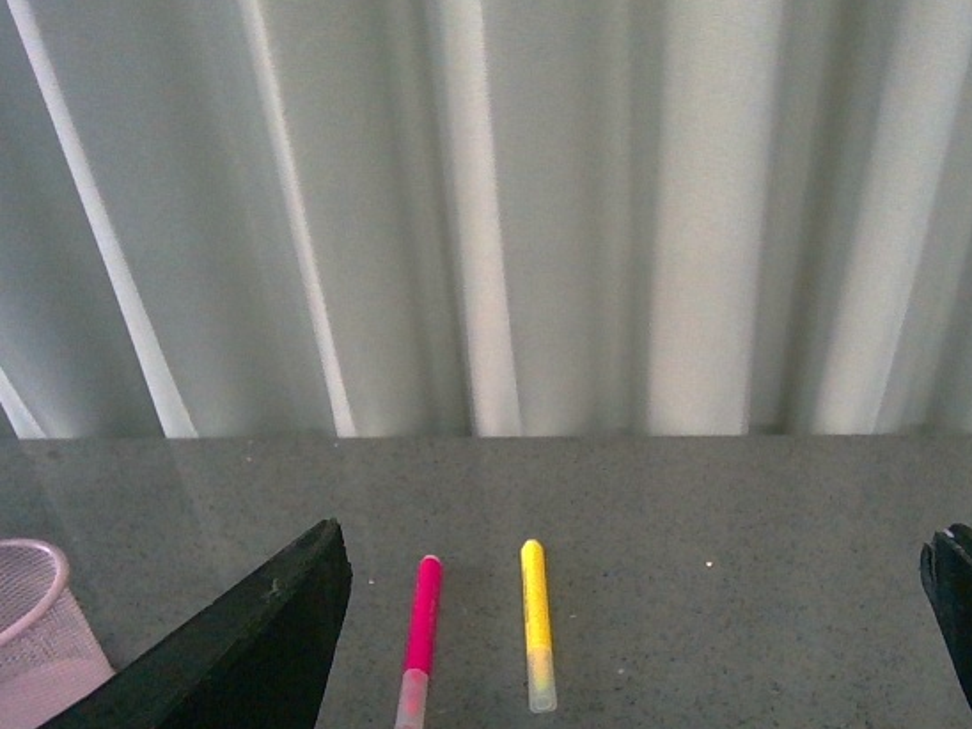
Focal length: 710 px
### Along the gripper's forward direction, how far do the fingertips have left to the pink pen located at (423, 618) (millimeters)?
238 mm

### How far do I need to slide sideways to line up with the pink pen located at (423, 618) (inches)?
4.0 in to the left

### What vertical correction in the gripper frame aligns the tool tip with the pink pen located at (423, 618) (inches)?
11.1 in down

